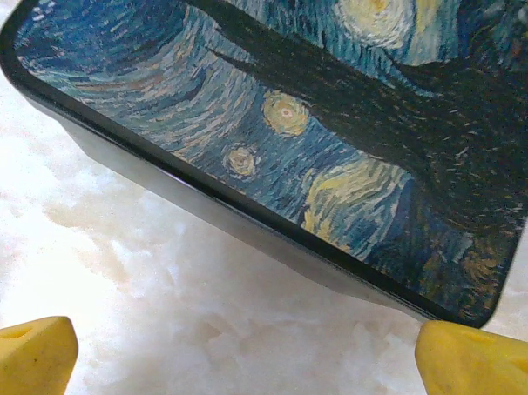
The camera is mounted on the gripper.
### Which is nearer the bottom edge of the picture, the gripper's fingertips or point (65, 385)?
Point (65, 385) is nearer the bottom of the picture than the gripper's fingertips.

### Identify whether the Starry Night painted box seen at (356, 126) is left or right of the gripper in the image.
From the hand's current position, the Starry Night painted box is to the right.

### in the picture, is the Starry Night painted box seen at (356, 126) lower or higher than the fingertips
The Starry Night painted box seen at (356, 126) is higher in the picture.

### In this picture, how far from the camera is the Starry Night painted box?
The estimated depth of the Starry Night painted box from the camera is 116 mm.

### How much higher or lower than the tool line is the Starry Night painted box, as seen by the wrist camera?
In the gripper frame, the vertical correction needed to align with the Starry Night painted box is 47 mm up.

